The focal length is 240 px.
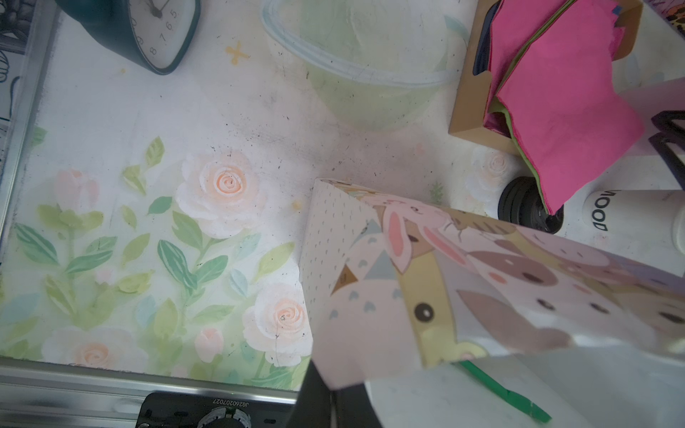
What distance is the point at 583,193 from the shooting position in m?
0.417

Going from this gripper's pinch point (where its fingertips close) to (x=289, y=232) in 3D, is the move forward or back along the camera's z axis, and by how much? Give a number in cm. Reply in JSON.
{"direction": "forward", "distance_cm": 20.5}

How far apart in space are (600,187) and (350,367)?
0.592 metres

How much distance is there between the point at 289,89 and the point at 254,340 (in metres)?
0.294

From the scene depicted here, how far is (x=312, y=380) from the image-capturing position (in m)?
0.068

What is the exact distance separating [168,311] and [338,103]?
1.000 ft

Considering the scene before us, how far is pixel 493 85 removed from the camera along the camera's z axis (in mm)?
281

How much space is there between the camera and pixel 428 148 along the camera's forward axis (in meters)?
0.332

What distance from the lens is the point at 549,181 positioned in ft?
1.026

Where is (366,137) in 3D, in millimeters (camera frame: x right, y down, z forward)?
(41, -84, 309)

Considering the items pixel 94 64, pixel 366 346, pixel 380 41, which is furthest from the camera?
pixel 380 41

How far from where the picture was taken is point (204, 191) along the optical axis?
27.1cm

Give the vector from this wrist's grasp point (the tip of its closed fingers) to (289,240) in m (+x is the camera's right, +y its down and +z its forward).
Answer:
(-0.058, -0.011, 0.206)

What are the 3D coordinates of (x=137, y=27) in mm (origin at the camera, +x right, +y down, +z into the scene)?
(-156, -133, 189)

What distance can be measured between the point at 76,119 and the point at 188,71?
11.4 centimetres

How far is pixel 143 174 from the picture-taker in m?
0.254

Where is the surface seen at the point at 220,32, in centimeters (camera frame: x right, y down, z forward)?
(-12.1, -17.3, 25.4)

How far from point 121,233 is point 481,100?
0.430 m

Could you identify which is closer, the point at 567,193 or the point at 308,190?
the point at 308,190

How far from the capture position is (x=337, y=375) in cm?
6.9

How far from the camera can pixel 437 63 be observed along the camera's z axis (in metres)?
0.319

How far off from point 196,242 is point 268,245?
7.9 cm

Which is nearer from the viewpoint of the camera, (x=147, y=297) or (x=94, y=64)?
(x=94, y=64)

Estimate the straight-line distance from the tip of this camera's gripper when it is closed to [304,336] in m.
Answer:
0.257

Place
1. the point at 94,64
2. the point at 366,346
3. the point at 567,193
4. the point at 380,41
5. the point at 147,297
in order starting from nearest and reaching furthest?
the point at 366,346 → the point at 94,64 → the point at 147,297 → the point at 380,41 → the point at 567,193

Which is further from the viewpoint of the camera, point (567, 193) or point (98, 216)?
point (567, 193)

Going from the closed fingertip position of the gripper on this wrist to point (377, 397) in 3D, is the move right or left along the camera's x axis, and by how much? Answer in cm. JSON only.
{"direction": "right", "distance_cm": 3.4}
